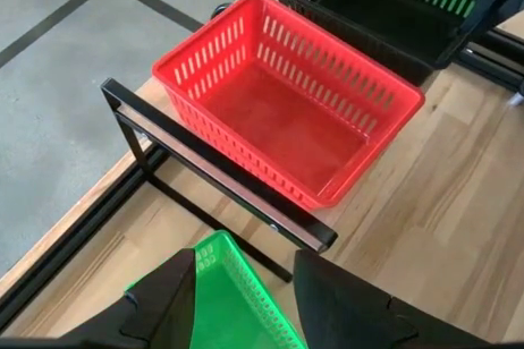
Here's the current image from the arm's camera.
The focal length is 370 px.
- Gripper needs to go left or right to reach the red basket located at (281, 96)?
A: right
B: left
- A
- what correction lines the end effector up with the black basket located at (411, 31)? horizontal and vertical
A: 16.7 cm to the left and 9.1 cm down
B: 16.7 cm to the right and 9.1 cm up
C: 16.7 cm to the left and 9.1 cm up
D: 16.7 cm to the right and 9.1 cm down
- B
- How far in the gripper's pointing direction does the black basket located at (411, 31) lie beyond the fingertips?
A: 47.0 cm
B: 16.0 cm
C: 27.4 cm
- C
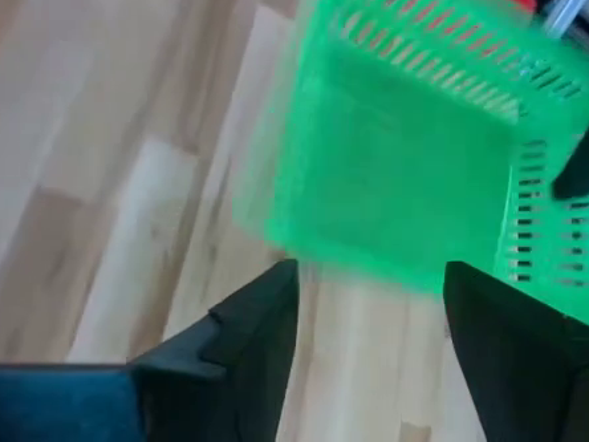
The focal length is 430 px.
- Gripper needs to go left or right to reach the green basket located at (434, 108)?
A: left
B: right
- B
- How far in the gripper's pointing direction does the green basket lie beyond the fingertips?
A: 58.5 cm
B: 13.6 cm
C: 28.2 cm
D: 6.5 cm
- C
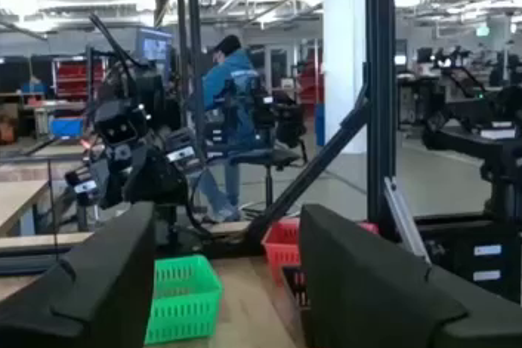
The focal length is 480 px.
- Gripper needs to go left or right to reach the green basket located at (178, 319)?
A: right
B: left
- B
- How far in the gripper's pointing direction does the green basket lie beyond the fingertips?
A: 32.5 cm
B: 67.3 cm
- A
